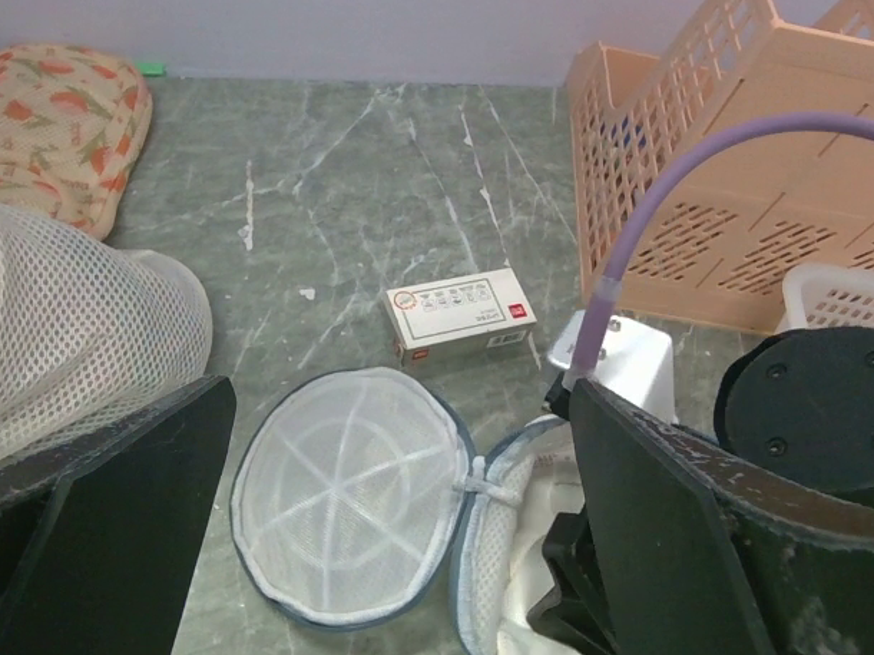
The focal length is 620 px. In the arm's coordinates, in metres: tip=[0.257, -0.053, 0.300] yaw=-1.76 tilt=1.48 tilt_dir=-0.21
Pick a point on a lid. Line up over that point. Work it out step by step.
Lid: pixel (348, 488)
Spot straight below the gripper: (342, 590)
Gap right in the picture ≈ -0.001 m
Gap up in the picture ≈ 0.057 m
Picture right, in the arm's axes = (cos(yaw), sin(yaw)) = (cos(-1.76), sin(-1.76)) = (-0.188, -0.982)
Picture up, in the arm's axes = (-sin(yaw), cos(yaw)) = (0.982, -0.188)
Move = gap right × picture right + gap up × picture up = -0.001 × (-0.188, -0.982) + 0.057 × (0.982, -0.188) = (0.056, -0.010) m
Target = tip + move = (0.257, -0.053) + (0.056, -0.010) = (0.313, -0.063) m
Distance to move = √(0.056² + (-0.010)²) = 0.057 m
Lined up before the move (within 0.02 m)? 0.057 ≥ 0.02, so no
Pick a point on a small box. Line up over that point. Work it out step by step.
Small box: pixel (463, 314)
Spot straight below the gripper: (342, 590)
Gap right in the picture ≈ 0.077 m
Gap up in the picture ≈ 0.203 m
Picture right, in the arm's axes = (cos(yaw), sin(yaw)) = (cos(-1.76), sin(-1.76)) = (-0.188, -0.982)
Picture up, in the arm's axes = (-sin(yaw), cos(yaw)) = (0.982, -0.188)
Move = gap right × picture right + gap up × picture up = 0.077 × (-0.188, -0.982) + 0.203 × (0.982, -0.188) = (0.185, -0.114) m
Target = tip + move = (0.257, -0.053) + (0.185, -0.114) = (0.442, -0.167) m
Distance to move = √(0.185² + (-0.114)²) = 0.217 m
Lined up before the move (within 0.02 m)? 0.217 ≥ 0.02, so no
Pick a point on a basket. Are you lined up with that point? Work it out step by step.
Basket: pixel (804, 197)
Spot straight below the gripper: (342, 590)
Gap right in the picture ≈ 0.291 m
Gap up in the picture ≈ 0.240 m
Picture right, in the arm's axes = (cos(yaw), sin(yaw)) = (cos(-1.76), sin(-1.76)) = (-0.188, -0.982)
Picture up, in the arm's axes = (-sin(yaw), cos(yaw)) = (0.982, -0.188)
Move = gap right × picture right + gap up × picture up = 0.291 × (-0.188, -0.982) + 0.240 × (0.982, -0.188) = (0.181, -0.331) m
Target = tip + move = (0.257, -0.053) + (0.181, -0.331) = (0.438, -0.384) m
Distance to move = √(0.181² + (-0.331)²) = 0.377 m
Lined up (within 0.02 m)? 0.377 ≥ 0.02, so no
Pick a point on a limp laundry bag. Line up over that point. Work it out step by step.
Limp laundry bag: pixel (36, 330)
Spot straight below the gripper: (342, 590)
Gap right in the picture ≈ -0.174 m
Gap up in the picture ≈ 0.105 m
Picture right, in the arm's axes = (cos(yaw), sin(yaw)) = (cos(-1.76), sin(-1.76)) = (-0.188, -0.982)
Picture up, in the arm's axes = (-sin(yaw), cos(yaw)) = (0.982, -0.188)
Move = gap right × picture right + gap up × picture up = -0.174 × (-0.188, -0.982) + 0.105 × (0.982, -0.188) = (0.136, 0.151) m
Target = tip + move = (0.257, -0.053) + (0.136, 0.151) = (0.393, 0.098) m
Distance to move = √(0.136² + 0.151²) = 0.203 m
Lined up before the move (within 0.02 m)? 0.203 ≥ 0.02, so no
